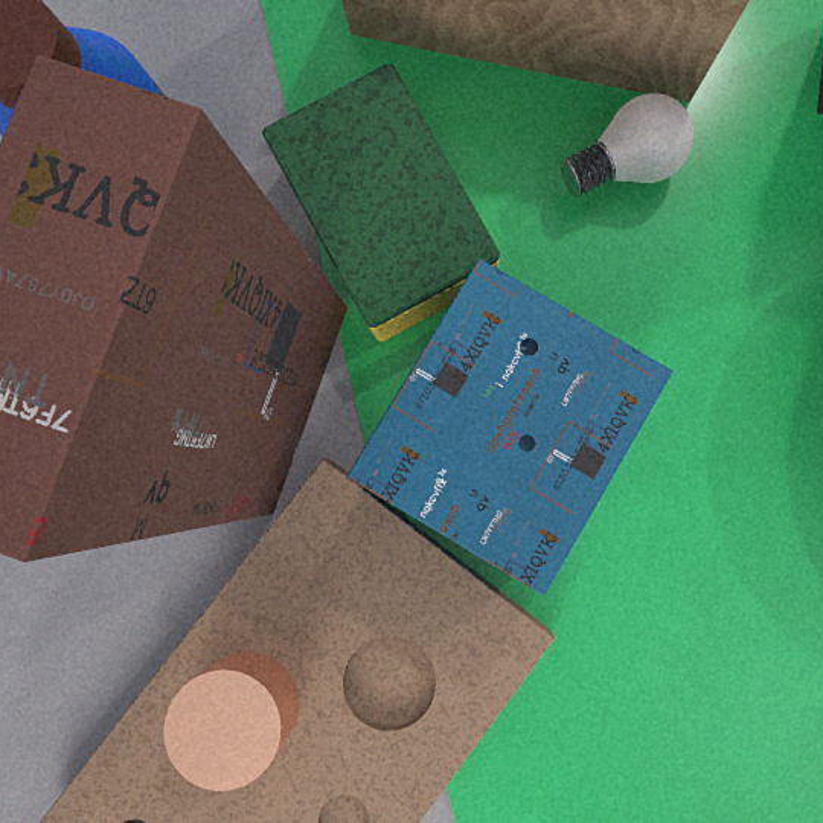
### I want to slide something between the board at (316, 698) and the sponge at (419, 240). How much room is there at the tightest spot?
2.1 in.

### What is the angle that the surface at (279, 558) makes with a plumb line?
90°.

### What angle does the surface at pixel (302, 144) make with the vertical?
90°.

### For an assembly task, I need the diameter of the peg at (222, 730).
1.6 in.

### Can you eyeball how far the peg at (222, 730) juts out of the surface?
1.1 in.

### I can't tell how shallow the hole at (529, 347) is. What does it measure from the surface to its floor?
0.2 in.

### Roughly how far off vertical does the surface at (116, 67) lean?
28°.

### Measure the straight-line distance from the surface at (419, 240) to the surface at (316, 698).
7.1 in.

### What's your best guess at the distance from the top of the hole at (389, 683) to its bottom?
0.2 in.

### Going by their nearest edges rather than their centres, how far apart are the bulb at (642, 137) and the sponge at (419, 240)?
1.7 in.

